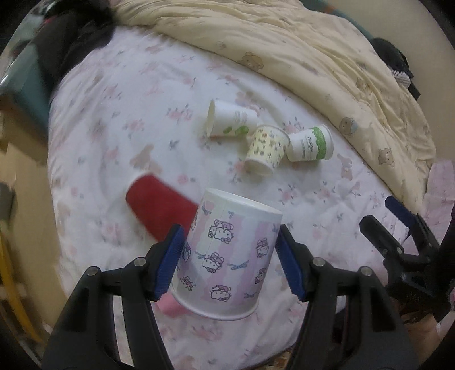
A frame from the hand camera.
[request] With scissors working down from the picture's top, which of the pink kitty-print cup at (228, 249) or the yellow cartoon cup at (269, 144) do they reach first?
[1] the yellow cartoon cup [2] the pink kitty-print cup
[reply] [1] the yellow cartoon cup
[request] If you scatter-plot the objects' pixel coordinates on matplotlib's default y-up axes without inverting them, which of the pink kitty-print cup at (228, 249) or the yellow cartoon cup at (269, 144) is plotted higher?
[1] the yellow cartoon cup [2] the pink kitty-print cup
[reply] [2] the pink kitty-print cup
